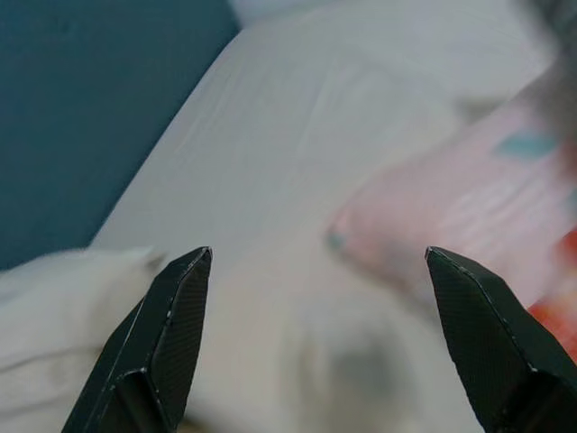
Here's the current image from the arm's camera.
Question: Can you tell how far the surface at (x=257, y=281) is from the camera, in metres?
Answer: 0.454 m

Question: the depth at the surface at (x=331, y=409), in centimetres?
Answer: 32.8 cm

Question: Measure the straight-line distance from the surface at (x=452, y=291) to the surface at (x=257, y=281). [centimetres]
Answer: 37.3 cm

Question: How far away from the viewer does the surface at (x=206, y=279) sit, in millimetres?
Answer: 108 mm

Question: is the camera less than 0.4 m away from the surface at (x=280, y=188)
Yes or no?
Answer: no

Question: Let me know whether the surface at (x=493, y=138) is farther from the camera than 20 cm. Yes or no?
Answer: yes

